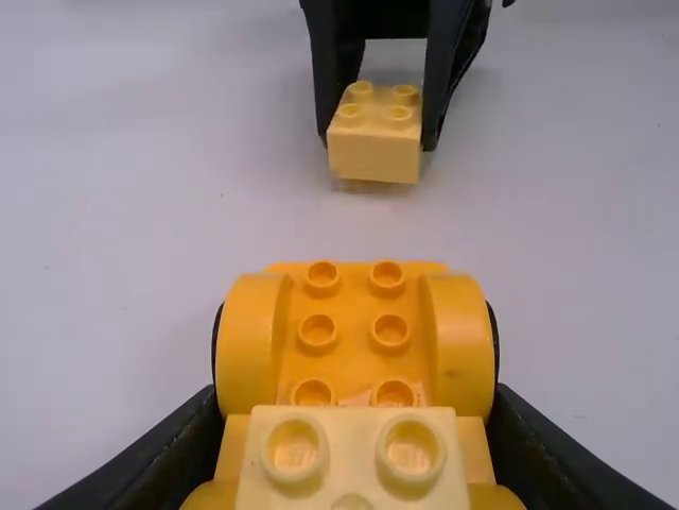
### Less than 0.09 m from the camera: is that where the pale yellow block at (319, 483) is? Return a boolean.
true

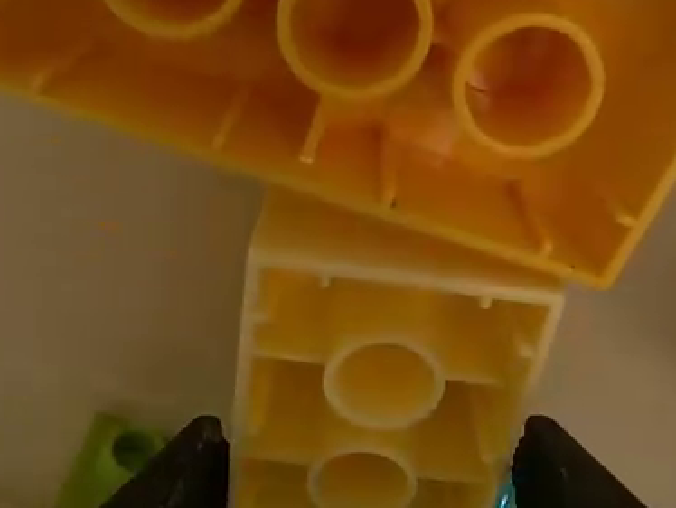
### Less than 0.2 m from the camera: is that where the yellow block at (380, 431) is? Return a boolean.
true

